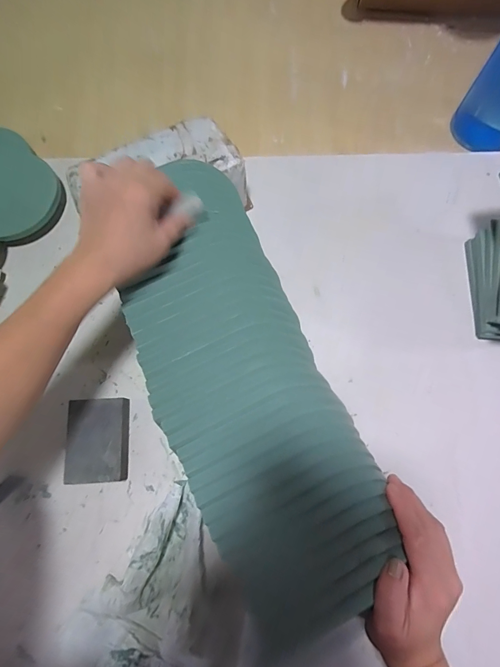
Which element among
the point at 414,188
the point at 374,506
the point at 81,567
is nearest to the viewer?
the point at 374,506

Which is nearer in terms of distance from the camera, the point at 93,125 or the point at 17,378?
the point at 17,378

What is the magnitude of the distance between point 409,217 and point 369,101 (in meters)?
0.229

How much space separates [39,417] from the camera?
0.446m

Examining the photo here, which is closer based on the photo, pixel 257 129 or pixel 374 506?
pixel 374 506

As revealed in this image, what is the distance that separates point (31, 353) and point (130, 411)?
0.192 meters

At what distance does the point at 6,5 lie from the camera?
0.634 m

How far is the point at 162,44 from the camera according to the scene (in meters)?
0.621

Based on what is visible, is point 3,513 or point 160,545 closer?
point 160,545

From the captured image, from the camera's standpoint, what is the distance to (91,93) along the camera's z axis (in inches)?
22.83

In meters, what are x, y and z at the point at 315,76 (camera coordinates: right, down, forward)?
(0.114, -0.449, 0.596)

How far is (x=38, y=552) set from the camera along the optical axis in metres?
0.411

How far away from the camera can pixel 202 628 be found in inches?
13.85

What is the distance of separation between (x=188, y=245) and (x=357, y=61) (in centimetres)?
52.1

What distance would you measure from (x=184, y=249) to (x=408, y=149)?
43.2cm

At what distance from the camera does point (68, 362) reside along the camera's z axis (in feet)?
1.532

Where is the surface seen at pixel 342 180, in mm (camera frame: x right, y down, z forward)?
(140, -232, 517)

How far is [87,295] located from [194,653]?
0.370 metres

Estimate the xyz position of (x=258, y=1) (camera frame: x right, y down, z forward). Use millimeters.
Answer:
(15, -622, 638)

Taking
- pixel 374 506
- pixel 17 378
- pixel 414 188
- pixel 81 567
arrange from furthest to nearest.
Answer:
pixel 414 188 > pixel 81 567 > pixel 374 506 > pixel 17 378

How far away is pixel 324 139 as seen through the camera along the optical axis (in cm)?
56.7

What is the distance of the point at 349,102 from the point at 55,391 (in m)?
0.652

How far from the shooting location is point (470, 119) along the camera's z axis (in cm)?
52.6
